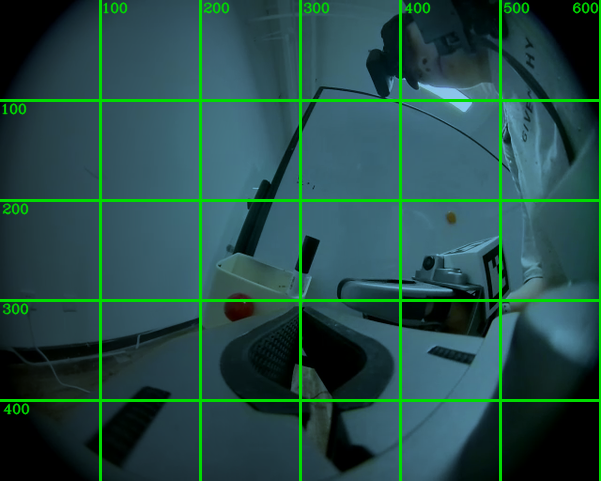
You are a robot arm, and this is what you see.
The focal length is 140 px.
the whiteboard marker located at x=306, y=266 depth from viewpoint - 16.0 centimetres
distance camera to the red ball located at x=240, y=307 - 13.1 centimetres
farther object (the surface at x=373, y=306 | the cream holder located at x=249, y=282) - the cream holder located at x=249, y=282
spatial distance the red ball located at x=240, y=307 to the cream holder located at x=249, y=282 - 3.0 centimetres
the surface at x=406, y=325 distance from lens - 9.2 centimetres
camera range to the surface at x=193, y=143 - 89.8 centimetres
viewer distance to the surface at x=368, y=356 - 4.8 centimetres
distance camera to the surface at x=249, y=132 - 150.0 centimetres
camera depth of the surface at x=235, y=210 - 166.0 centimetres
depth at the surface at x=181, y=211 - 98.6 centimetres
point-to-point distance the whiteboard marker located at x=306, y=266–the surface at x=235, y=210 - 175.8 centimetres
